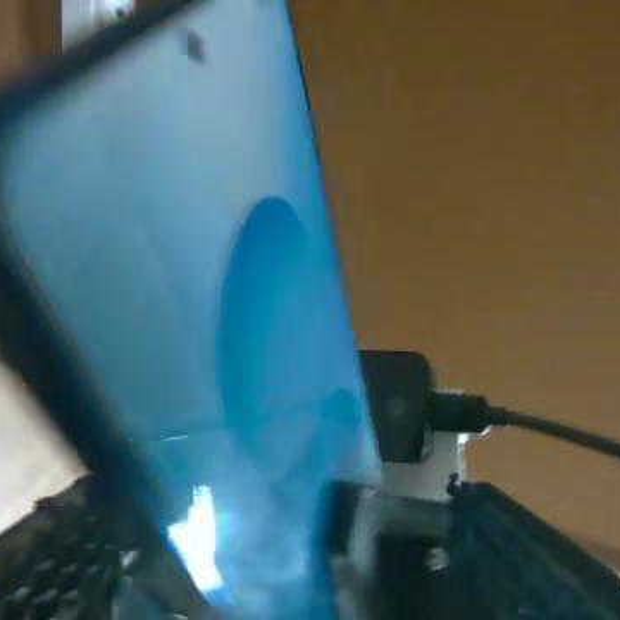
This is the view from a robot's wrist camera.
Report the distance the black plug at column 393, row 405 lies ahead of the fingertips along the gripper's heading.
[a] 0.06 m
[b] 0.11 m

b

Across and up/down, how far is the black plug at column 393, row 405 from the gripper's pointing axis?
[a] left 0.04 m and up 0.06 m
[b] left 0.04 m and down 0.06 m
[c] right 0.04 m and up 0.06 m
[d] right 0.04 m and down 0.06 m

d

